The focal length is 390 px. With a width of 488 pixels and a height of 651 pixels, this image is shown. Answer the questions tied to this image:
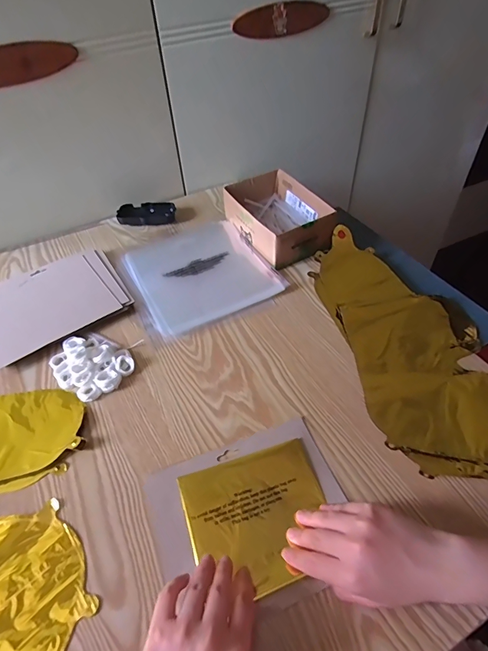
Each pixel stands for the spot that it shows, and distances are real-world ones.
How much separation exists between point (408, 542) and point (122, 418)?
13.23 inches

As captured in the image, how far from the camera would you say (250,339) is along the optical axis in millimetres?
564

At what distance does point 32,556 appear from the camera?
383 mm

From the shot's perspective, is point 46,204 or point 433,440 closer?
point 433,440

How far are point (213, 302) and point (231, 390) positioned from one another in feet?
0.55

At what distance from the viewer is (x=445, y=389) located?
1.611ft

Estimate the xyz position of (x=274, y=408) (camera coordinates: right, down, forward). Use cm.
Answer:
(3.8, 10.3, 48.6)

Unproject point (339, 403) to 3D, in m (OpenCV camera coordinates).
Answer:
(0.119, 0.097, 0.487)

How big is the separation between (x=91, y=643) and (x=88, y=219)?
73.3 cm

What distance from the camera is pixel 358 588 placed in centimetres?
30.9

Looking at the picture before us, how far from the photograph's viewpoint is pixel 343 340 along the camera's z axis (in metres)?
0.56

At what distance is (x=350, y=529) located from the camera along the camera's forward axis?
1.103ft

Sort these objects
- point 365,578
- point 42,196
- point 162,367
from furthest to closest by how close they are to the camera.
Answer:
point 42,196 → point 162,367 → point 365,578

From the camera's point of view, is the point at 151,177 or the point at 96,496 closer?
the point at 96,496

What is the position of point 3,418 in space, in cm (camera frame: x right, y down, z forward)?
(-30.0, 11.7, 48.8)

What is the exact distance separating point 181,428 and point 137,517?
0.11 metres

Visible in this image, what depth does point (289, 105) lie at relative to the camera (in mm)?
957

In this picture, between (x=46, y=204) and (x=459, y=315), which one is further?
(x=46, y=204)

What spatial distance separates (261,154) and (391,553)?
964 millimetres

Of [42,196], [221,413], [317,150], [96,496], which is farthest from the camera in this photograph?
[317,150]

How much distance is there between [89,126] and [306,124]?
20.93 inches

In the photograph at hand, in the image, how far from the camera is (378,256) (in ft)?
2.21

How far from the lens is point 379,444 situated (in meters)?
0.45
